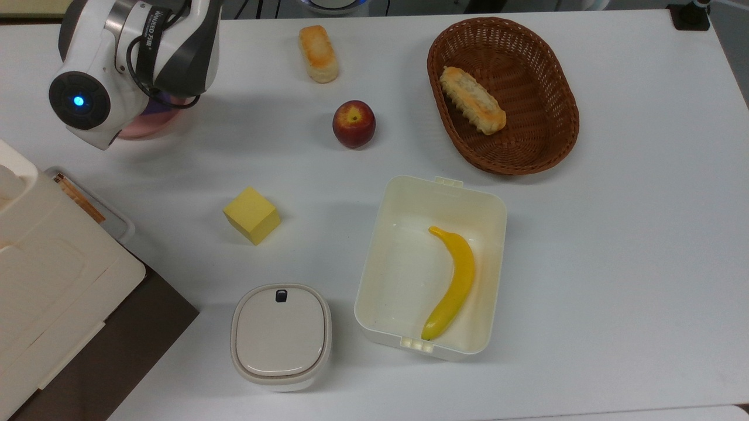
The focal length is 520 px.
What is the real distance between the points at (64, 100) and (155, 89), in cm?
25.2
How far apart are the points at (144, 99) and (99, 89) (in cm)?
14.6
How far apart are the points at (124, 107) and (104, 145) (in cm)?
14.9
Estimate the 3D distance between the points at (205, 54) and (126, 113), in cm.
12.8
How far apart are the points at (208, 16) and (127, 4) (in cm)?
9.4
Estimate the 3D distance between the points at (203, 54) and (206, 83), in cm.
4.1
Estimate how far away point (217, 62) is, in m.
0.693
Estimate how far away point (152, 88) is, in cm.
84.3
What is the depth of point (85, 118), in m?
0.625
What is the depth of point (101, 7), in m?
0.624
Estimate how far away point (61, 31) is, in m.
0.636
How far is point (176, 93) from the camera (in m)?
0.683
